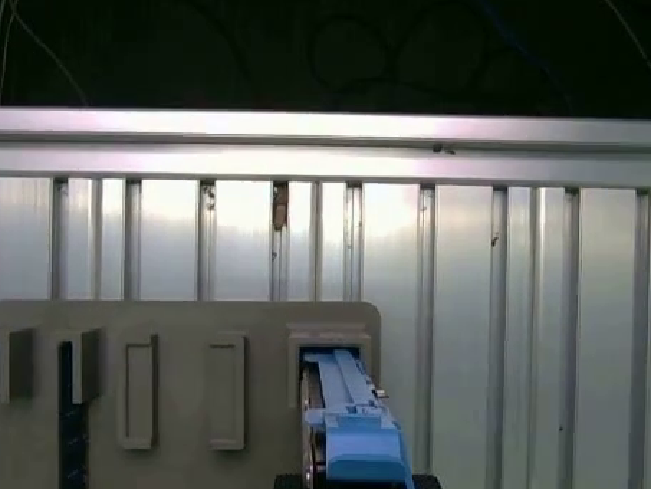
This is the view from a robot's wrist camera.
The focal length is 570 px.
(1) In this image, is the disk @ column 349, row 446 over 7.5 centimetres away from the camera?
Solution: Yes.
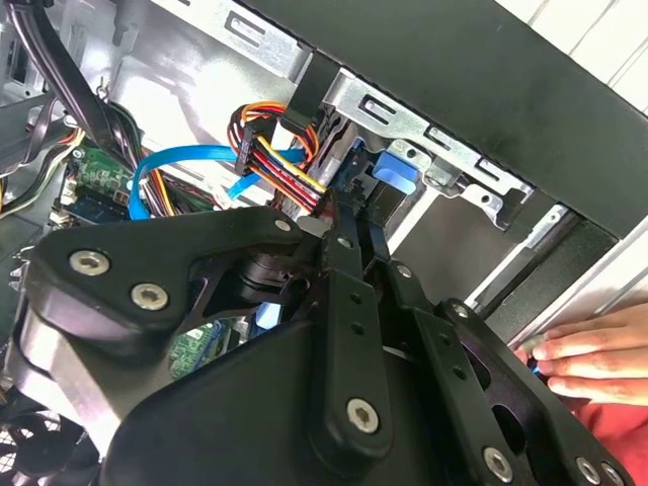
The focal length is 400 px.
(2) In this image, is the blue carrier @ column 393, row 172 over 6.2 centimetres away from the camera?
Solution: Yes.
